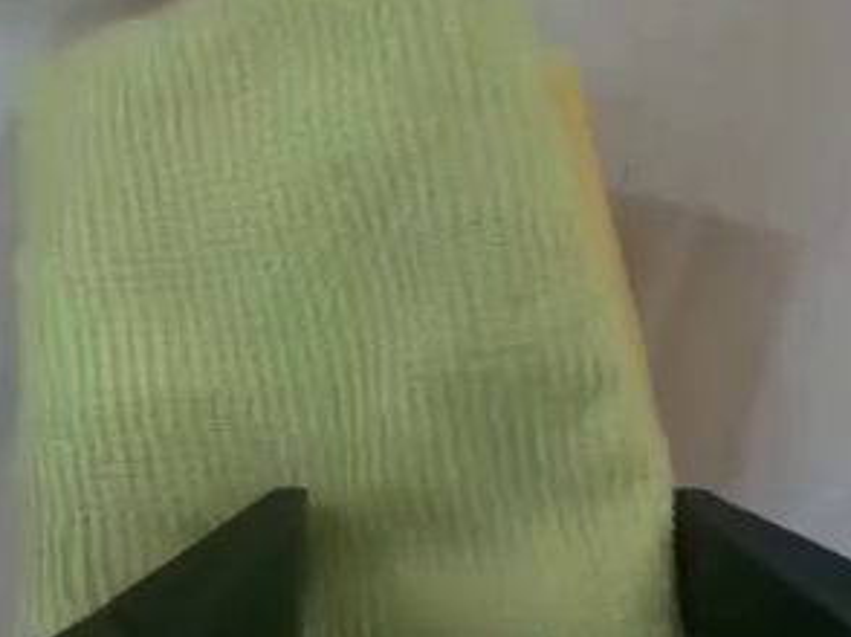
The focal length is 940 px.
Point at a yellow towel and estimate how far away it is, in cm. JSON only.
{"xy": [325, 314], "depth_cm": 11.4}
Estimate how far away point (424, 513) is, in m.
0.11
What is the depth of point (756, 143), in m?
0.13
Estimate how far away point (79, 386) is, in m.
0.12
